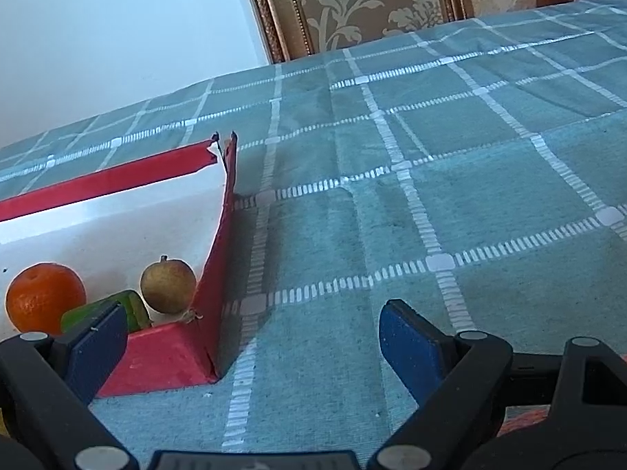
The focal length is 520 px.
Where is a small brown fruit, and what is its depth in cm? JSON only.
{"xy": [169, 284], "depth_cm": 23.3}
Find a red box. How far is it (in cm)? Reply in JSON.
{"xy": [165, 200], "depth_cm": 35.9}
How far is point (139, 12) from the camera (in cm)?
89.1
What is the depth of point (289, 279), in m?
0.24
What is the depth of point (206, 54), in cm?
94.2
